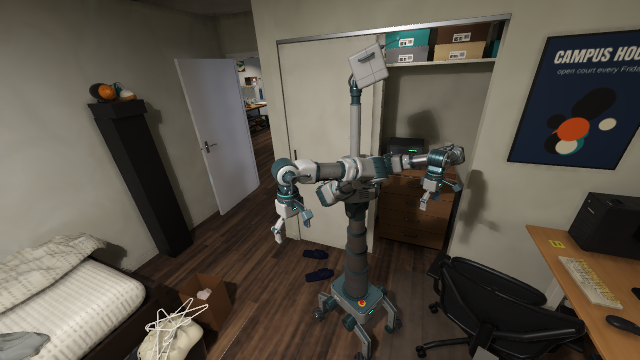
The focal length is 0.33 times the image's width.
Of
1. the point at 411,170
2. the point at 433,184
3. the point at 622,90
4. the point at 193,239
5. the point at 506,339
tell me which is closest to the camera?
the point at 433,184

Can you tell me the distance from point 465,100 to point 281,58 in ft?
5.591

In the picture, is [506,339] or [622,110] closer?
[506,339]

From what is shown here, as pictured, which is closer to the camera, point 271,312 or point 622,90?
point 622,90

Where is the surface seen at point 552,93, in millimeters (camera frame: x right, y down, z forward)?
(1338, -498, 1317)

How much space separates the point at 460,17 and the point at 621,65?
82.6cm

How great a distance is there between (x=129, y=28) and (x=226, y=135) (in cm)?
138.8

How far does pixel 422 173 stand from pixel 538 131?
898 mm

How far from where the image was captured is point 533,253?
5.771 ft

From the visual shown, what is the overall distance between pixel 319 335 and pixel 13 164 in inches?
99.41

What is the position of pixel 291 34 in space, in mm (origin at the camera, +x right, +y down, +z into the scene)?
(-217, -1110, 1746)

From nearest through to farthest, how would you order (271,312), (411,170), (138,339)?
(138,339)
(271,312)
(411,170)

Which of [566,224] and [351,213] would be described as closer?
[351,213]

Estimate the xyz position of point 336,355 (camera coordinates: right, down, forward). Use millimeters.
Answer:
(117, 1244, 1622)

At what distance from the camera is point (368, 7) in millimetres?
1489

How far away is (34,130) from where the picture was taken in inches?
66.41

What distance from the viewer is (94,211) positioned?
2.071m

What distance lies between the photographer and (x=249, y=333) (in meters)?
1.791

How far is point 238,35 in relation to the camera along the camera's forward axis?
294.0cm

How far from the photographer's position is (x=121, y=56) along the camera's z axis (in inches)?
83.08

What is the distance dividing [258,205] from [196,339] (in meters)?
2.105

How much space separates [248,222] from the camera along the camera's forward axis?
309.6cm

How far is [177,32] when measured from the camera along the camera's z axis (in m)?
2.549
